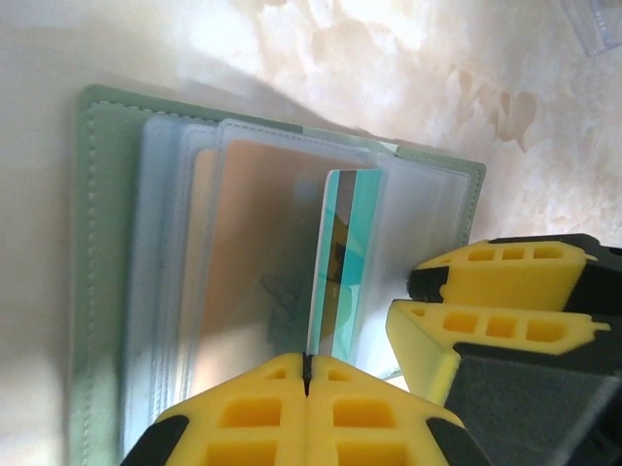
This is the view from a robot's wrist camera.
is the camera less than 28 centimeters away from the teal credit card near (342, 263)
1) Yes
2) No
1
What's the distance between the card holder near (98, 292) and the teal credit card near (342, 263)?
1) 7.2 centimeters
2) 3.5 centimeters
1
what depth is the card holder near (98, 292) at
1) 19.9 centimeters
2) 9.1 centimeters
2
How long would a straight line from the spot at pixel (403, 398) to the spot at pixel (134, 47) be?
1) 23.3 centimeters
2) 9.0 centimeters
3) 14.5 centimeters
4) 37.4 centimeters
2
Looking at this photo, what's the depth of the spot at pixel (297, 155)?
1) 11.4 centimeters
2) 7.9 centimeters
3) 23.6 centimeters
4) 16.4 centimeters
1
